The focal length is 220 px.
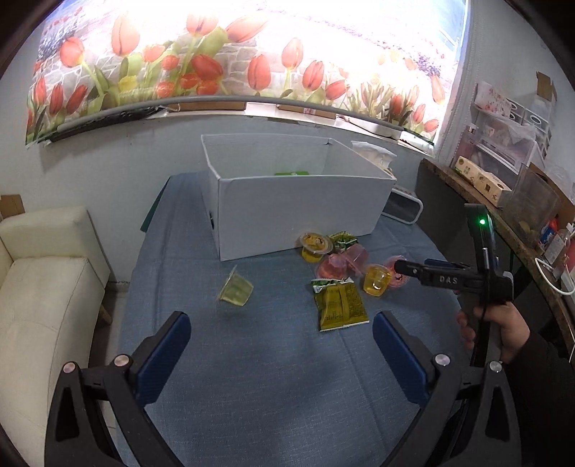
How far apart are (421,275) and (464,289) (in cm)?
5.6

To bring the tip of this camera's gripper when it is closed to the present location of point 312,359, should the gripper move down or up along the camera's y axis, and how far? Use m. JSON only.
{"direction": "down", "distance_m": 0.082}

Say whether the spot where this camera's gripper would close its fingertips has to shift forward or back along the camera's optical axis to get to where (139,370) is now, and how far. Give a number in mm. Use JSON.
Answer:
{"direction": "back", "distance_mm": 72}

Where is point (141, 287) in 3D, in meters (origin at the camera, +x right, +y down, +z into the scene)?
(-0.179, 0.050, 0.233)

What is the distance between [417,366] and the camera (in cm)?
6.3

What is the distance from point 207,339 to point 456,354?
13.43 inches

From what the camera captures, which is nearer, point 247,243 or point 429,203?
point 247,243

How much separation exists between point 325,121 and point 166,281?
64.0 cm

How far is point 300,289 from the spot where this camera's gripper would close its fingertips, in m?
0.152

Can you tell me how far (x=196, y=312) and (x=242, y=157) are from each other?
305 mm

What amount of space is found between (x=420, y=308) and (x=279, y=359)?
228 millimetres

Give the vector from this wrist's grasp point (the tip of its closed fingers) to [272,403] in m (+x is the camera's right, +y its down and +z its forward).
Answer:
(-0.010, 0.111, 0.040)

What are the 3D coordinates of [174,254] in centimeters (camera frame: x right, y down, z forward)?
(-15.4, 0.8, 28.5)

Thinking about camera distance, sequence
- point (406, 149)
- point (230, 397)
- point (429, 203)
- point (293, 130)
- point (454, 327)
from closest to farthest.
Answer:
point (230, 397), point (454, 327), point (293, 130), point (406, 149), point (429, 203)

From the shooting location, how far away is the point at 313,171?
0.491m

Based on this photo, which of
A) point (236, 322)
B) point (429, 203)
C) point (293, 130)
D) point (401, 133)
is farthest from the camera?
point (429, 203)

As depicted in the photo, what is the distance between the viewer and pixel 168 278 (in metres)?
0.253

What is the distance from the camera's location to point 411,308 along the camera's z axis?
0.281m

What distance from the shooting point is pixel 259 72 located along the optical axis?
41.2cm

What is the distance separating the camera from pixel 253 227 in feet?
0.899

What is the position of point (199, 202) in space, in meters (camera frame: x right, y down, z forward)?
(-0.157, -0.087, 0.388)

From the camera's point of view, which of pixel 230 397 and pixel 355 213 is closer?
pixel 230 397

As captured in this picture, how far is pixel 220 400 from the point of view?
0.164 m

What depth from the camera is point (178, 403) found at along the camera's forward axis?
0.494 feet

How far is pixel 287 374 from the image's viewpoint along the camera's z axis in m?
0.195

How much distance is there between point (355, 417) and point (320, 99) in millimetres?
675

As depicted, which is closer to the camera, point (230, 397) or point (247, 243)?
point (230, 397)
